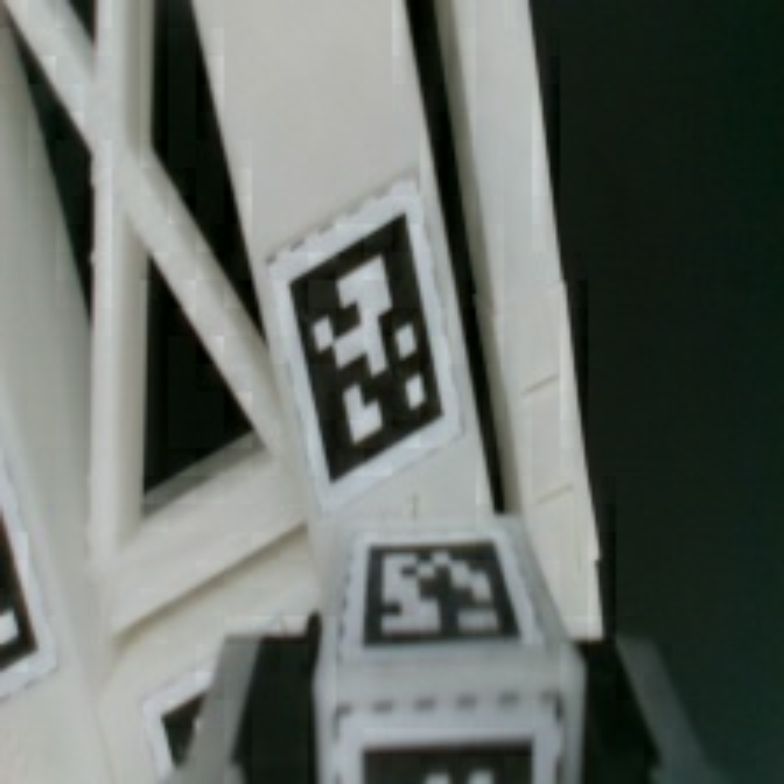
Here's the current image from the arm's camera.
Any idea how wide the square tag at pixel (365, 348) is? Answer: 2.7 centimeters
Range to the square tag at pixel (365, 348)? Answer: 9.7 centimeters
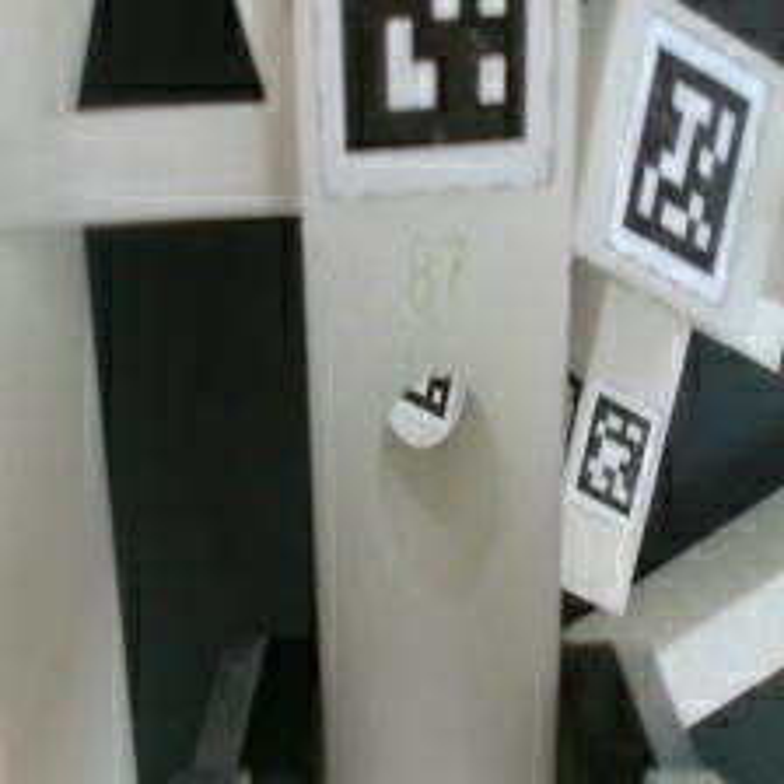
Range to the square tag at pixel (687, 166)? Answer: 11.0 centimeters
